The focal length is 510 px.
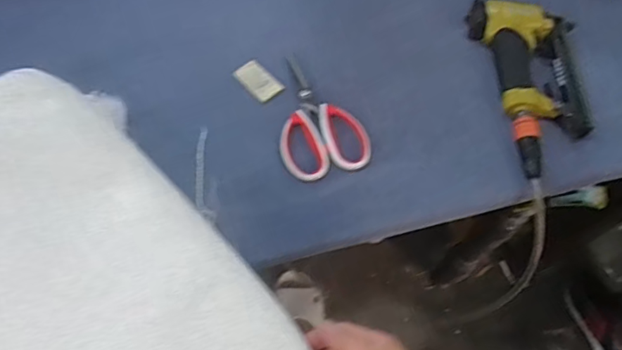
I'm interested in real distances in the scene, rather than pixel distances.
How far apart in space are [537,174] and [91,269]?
490 mm

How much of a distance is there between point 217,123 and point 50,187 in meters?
0.217

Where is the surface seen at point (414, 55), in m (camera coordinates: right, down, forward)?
(0.143, -0.165, 0.708)

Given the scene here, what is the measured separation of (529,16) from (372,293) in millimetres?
837

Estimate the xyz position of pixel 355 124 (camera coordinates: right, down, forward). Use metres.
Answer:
(0.054, -0.061, 0.626)

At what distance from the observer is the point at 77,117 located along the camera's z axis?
50.5 cm

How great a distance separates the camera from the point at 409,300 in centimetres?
134.4

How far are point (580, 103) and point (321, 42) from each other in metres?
0.349

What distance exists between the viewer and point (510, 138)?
2.077ft

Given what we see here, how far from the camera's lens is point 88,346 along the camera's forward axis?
1.351ft

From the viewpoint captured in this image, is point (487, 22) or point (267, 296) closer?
point (267, 296)

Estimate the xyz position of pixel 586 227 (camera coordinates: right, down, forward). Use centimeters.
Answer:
(77.1, 14.7, 144.0)

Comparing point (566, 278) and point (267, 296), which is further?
point (566, 278)

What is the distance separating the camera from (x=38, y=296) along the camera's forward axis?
0.426 metres

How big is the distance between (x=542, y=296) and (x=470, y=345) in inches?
9.69

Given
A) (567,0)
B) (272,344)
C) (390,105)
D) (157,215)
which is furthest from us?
(567,0)

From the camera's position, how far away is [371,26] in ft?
2.404

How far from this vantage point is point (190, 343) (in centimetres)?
41.8

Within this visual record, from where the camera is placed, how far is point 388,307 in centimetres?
132.7

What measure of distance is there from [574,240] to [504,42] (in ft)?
3.185

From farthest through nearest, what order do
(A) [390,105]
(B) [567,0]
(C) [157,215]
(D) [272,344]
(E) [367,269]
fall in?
1. (E) [367,269]
2. (B) [567,0]
3. (A) [390,105]
4. (C) [157,215]
5. (D) [272,344]

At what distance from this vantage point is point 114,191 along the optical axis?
476mm

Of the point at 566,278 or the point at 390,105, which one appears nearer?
the point at 390,105
